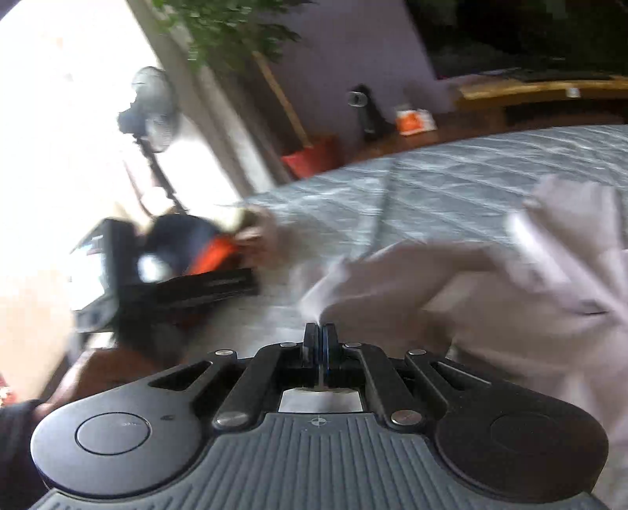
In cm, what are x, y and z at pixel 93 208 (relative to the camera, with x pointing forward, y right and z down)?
(183.8, -185.9, -48.6)

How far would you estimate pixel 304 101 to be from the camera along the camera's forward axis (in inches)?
51.29

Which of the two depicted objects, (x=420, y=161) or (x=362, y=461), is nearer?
(x=362, y=461)

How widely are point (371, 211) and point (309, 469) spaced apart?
396 mm

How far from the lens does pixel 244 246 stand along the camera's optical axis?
431mm

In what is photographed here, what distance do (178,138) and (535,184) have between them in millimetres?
1363

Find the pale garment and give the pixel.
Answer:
[491,290]

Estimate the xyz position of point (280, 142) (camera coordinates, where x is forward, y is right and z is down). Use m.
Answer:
(1.380, -0.203, -0.631)

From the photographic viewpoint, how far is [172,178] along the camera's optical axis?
50.23 inches

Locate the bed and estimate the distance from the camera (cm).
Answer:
(451, 188), 37.3 cm

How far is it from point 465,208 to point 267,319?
276 millimetres

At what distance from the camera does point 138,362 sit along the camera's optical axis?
17.5 cm

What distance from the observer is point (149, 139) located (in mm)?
1067

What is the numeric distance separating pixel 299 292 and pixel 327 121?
1260mm

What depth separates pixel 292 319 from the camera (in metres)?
0.313

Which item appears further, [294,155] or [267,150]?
[267,150]

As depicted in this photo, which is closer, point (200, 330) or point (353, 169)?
point (200, 330)

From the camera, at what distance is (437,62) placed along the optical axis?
80.2 cm

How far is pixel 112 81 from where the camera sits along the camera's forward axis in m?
0.987
